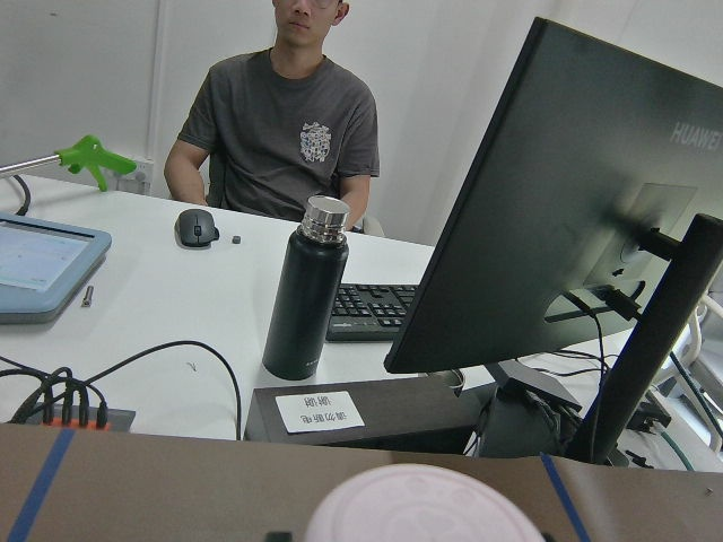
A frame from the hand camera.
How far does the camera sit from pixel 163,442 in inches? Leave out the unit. 15.5
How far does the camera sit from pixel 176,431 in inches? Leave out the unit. 21.2
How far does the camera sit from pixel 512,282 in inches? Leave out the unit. 19.1
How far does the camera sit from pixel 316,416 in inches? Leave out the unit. 20.1
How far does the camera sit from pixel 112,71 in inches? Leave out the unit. 77.8
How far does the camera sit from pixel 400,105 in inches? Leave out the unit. 87.9
